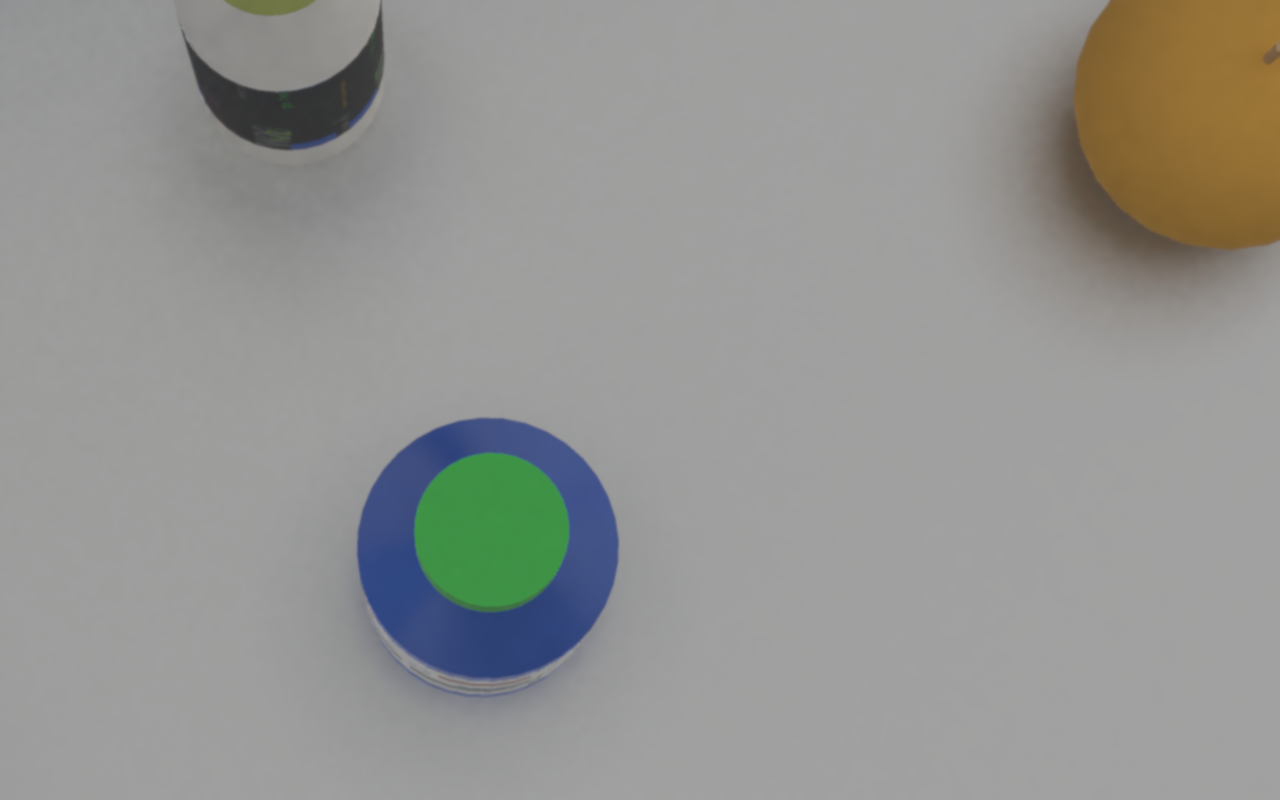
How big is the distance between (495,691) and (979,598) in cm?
11.8

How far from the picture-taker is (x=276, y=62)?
1.996 ft

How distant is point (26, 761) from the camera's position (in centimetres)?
66.6

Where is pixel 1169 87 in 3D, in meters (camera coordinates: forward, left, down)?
(0.648, -0.116, -0.069)

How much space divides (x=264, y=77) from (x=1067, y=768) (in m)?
0.244

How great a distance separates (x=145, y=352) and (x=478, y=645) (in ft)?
0.444

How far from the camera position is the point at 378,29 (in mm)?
638

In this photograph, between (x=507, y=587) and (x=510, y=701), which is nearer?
(x=507, y=587)

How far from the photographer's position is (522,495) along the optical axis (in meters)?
0.574

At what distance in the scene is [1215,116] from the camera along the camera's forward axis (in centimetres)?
64.5

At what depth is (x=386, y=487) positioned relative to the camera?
601 mm

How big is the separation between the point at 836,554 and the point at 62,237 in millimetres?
194

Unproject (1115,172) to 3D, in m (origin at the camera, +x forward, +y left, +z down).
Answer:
(0.665, -0.107, -0.051)

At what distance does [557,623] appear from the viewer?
1.953 feet

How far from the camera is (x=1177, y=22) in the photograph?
650 mm

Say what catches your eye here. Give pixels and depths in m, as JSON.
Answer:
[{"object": "bottle", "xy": [486, 555], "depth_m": 0.571}]

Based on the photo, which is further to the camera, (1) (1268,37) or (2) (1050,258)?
(2) (1050,258)

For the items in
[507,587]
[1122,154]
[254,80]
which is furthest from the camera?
[1122,154]
